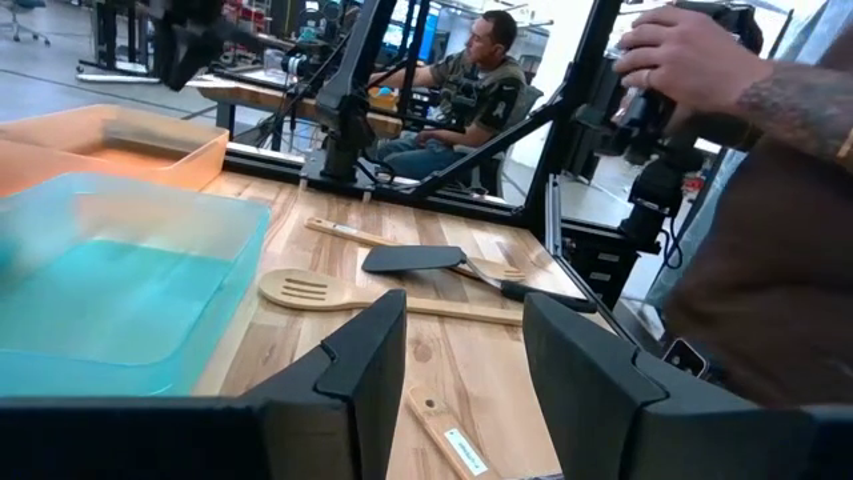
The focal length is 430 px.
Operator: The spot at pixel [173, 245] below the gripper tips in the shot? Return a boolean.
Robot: false
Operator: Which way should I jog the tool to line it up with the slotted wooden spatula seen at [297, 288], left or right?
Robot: left
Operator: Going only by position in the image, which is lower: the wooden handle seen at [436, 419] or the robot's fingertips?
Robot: the wooden handle seen at [436, 419]
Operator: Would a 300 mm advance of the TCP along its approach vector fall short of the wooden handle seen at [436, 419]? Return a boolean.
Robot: false
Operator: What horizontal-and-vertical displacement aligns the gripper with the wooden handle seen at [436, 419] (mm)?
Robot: 6 to the left and 164 down
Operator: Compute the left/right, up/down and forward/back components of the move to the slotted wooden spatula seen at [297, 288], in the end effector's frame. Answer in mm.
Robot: 136 to the left, 124 down and 272 forward
